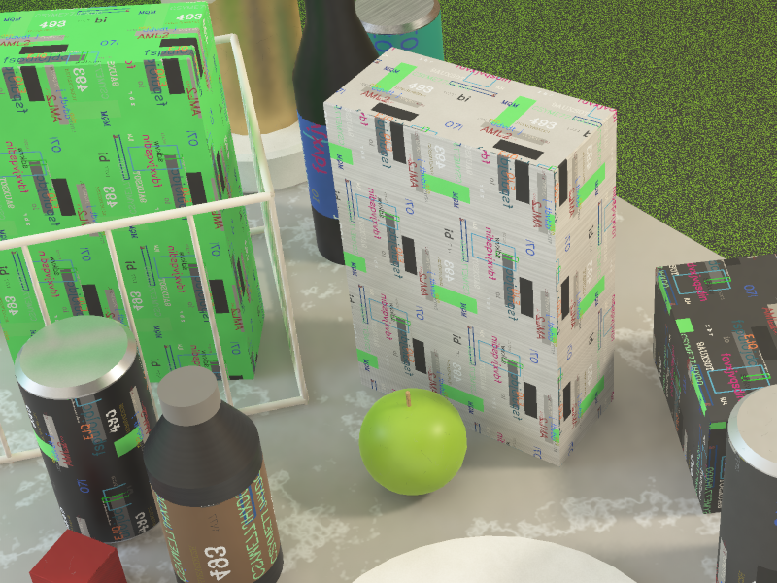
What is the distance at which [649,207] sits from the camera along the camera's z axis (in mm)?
2304

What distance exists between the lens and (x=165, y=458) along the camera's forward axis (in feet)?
2.470

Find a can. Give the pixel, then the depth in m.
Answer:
[91, 424], 0.791 m

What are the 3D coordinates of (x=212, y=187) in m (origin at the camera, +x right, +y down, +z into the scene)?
(-0.101, -0.060, 0.856)

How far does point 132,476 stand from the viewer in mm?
825

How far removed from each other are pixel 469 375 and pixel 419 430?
58 mm

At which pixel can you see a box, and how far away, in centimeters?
(120, 154), 84.4 centimeters

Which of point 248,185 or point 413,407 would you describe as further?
point 248,185

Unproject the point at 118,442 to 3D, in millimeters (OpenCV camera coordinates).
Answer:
(-146, 81, 806)

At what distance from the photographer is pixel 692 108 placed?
2.504 m

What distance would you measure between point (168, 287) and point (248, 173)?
20.9cm

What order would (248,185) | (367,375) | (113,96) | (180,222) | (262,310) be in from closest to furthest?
(113,96) < (180,222) < (367,375) < (262,310) < (248,185)

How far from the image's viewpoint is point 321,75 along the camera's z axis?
3.089 ft

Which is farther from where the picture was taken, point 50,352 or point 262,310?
point 262,310

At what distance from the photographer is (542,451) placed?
0.870m

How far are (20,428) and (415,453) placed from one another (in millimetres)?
268

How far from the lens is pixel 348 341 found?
0.972m

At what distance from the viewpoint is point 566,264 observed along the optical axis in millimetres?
785

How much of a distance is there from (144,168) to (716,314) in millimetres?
336
